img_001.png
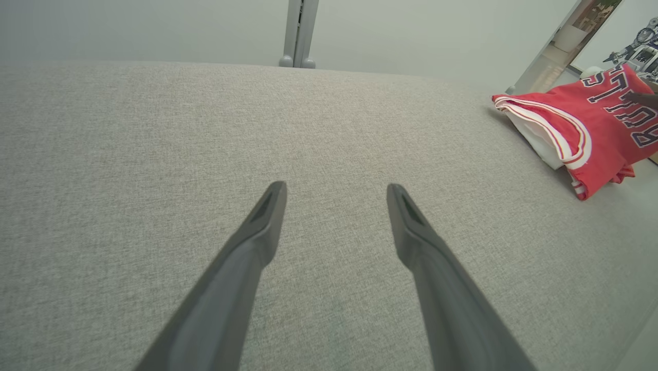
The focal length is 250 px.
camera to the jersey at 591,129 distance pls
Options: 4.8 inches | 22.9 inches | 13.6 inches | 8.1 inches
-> 13.6 inches
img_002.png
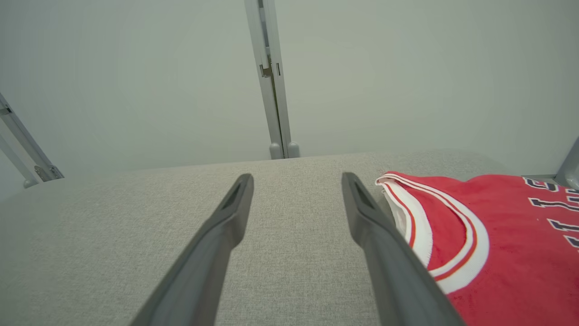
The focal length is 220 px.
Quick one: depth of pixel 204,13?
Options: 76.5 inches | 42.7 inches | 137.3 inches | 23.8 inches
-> 23.8 inches
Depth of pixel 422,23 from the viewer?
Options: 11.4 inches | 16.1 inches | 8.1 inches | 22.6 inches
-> 22.6 inches
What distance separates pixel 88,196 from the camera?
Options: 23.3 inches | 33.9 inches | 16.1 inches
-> 16.1 inches
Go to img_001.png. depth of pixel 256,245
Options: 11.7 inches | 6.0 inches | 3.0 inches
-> 3.0 inches
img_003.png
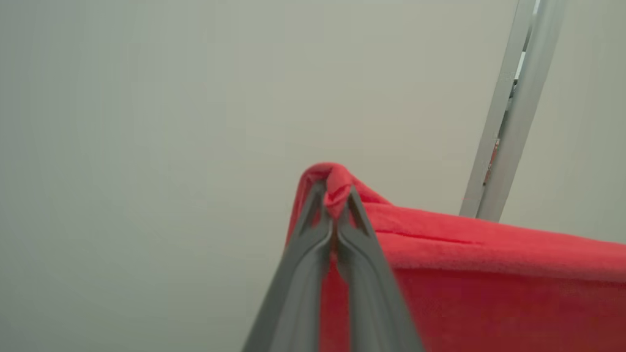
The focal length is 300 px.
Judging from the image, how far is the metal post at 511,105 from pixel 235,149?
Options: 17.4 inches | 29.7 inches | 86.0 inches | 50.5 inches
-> 17.4 inches
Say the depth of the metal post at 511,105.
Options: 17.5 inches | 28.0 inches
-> 17.5 inches
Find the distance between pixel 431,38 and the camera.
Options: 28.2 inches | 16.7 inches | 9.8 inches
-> 16.7 inches
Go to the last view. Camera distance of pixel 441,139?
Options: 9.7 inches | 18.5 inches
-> 18.5 inches
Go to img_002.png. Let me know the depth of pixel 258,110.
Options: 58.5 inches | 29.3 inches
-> 29.3 inches
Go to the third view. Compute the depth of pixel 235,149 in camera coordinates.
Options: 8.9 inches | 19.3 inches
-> 19.3 inches
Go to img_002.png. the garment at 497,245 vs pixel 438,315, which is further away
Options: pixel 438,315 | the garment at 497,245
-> the garment at 497,245
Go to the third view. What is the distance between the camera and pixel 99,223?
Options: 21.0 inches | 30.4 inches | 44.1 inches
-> 21.0 inches
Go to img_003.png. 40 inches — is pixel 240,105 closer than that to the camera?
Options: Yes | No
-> Yes
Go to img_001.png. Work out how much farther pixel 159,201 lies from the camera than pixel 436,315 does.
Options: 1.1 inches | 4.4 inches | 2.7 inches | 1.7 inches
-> 4.4 inches
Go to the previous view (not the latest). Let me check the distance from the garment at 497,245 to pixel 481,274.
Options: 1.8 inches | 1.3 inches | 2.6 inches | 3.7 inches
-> 1.3 inches
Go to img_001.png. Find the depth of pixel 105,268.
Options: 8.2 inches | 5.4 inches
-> 5.4 inches
